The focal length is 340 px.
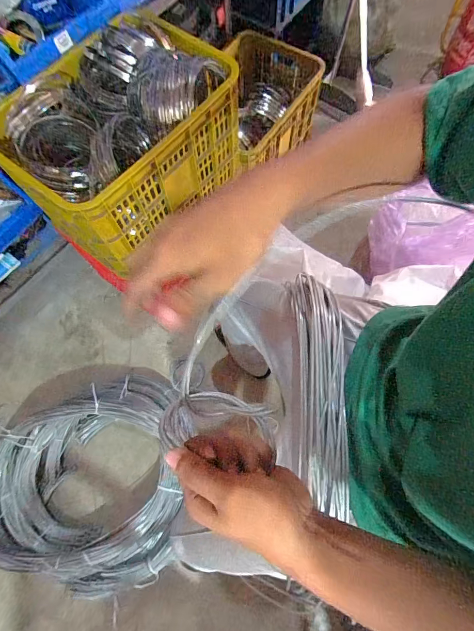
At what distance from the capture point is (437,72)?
5.078 feet

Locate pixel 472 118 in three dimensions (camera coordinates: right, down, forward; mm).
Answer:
(182, -152, 259)

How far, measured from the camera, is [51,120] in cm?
81.5

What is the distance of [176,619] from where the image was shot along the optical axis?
100.6cm

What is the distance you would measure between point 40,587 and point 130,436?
19.35 inches

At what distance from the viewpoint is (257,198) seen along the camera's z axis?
119.3 cm

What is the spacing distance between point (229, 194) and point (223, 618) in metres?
1.33

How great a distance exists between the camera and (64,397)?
1.16m

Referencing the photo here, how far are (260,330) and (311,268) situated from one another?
1.866 ft

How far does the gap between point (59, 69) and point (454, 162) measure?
2.964 feet

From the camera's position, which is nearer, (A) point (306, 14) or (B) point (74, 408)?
(B) point (74, 408)

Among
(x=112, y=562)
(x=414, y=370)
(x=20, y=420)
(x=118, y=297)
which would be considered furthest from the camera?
(x=118, y=297)

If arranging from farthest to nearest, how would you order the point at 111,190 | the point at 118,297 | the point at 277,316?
the point at 118,297, the point at 111,190, the point at 277,316

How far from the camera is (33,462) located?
1.06m

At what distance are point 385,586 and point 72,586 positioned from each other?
3.324 ft

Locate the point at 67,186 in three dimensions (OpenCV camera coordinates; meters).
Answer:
(-0.377, -0.289, 0.772)

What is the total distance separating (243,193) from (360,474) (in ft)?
3.16

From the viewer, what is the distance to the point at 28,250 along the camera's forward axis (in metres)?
1.20

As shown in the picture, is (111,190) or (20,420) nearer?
(111,190)

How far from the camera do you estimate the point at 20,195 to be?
0.93 meters

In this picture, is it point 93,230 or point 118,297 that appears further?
point 118,297

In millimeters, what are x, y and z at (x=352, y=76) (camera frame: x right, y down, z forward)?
(582, -1196, 1697)

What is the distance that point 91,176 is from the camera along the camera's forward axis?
0.77 m
